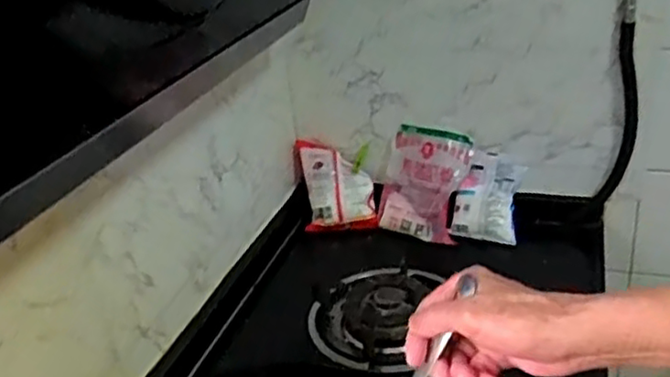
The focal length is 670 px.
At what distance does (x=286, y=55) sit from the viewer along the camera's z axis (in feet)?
4.30

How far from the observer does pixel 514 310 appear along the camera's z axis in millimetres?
442

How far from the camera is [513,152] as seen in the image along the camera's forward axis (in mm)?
1288

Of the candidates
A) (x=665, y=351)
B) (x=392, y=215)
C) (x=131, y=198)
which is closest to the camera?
(x=665, y=351)

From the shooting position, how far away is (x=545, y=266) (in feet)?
4.19

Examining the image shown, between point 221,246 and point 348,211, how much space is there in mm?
325

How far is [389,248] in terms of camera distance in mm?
1307

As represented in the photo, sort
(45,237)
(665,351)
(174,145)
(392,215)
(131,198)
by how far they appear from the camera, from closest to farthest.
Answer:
(665,351)
(45,237)
(131,198)
(174,145)
(392,215)

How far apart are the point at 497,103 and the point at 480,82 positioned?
0.05 meters

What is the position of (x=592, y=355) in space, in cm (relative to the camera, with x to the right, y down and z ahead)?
(16.6, 10.7, 43.4)

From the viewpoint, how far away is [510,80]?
49.82 inches

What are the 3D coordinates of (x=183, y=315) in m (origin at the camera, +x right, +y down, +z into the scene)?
(-0.220, 0.184, 0.980)

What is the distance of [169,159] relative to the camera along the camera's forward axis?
0.94 meters

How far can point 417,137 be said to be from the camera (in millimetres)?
1305

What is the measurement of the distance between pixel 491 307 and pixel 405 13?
950 millimetres

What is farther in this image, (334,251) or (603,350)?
(334,251)

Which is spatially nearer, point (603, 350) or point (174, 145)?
point (603, 350)

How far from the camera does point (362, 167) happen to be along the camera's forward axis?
1.38m

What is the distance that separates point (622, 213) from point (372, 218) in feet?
1.55

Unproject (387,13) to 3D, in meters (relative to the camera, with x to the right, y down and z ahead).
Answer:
(0.102, -0.338, 1.303)

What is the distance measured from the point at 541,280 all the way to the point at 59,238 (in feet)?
2.97

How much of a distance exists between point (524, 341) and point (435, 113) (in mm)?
923
